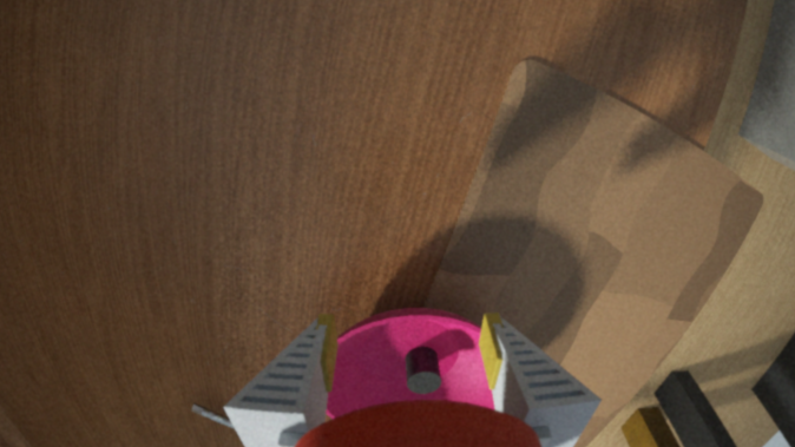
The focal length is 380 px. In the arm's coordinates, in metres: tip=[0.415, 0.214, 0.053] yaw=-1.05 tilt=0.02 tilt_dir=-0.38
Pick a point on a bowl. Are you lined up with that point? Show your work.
Bowl: at (386, 354)
Spot straight below the gripper: (403, 261)
Gap right in the picture ≈ -0.011 m
Gap up in the picture ≈ -0.072 m
Picture right, in the arm's axes = (cos(yaw), sin(yaw)) = (cos(-1.05), sin(-1.05)) = (0.498, -0.867)
Picture up, in the arm's axes = (-sin(yaw), cos(yaw)) = (0.867, 0.498)
Move = gap right * picture right + gap up * picture up = -0.011 * (0.498, -0.867) + (-0.072) * (0.867, 0.498) = (-0.068, -0.026) m
Goal = tip + move = (0.415, 0.214) + (-0.068, -0.026) = (0.347, 0.188) m
Length of the move = sqrt((-0.068)^2 + (-0.026)^2) = 0.073 m
Lined up (within 0.02 m)? 0.073 >= 0.02, so no
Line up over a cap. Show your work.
Cap: at (422, 370)
Spot straight below the gripper: (403, 261)
Gap right in the picture ≈ 0.012 m
Gap up in the picture ≈ -0.064 m
Picture right, in the arm's axes = (cos(yaw), sin(yaw)) = (cos(-1.05), sin(-1.05)) = (0.498, -0.867)
Picture up, in the arm's axes = (-sin(yaw), cos(yaw)) = (0.867, 0.498)
Move = gap right * picture right + gap up * picture up = 0.012 * (0.498, -0.867) + (-0.064) * (0.867, 0.498) = (-0.050, -0.042) m
Goal = tip + move = (0.415, 0.214) + (-0.050, -0.042) = (0.365, 0.172) m
Length of the move = sqrt((-0.050)^2 + (-0.042)^2) = 0.065 m
Lined up to begin with (within 0.02 m)? 0.065 >= 0.02, so no
